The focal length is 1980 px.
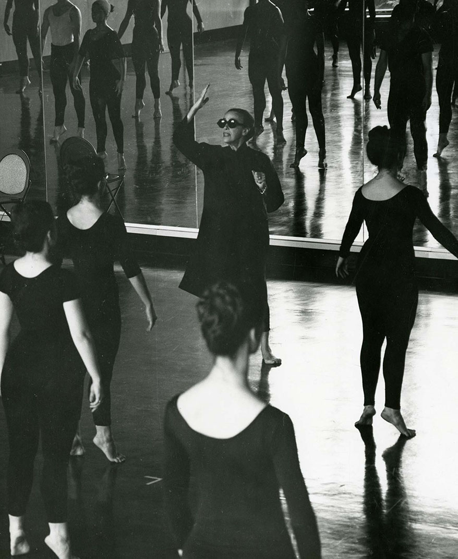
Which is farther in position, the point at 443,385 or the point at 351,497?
the point at 443,385

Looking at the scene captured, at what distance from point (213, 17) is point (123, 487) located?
221 cm

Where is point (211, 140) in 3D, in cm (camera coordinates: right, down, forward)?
(-7, -54, 775)

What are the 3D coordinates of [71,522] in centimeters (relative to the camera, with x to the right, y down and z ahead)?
(-48, 74, 602)

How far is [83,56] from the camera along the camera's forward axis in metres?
7.79

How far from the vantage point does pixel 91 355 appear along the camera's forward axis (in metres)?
5.99

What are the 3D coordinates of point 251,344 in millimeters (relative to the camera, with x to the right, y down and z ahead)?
(46, 132, 4047)

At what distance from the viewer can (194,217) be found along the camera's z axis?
8953mm

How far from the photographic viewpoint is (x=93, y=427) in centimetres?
688

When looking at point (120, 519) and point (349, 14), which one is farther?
point (349, 14)

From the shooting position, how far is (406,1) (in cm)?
698

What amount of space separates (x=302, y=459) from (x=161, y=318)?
1519mm

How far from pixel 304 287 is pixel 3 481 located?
7.56ft

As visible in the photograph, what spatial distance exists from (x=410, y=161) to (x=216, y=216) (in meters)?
1.78

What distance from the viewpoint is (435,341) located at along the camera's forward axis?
7805 millimetres

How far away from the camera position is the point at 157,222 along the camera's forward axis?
9.01 meters

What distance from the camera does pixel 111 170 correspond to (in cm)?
832

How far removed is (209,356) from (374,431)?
0.83 m

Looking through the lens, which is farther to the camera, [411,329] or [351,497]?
[411,329]

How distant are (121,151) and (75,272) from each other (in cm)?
221

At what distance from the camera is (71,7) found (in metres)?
7.90
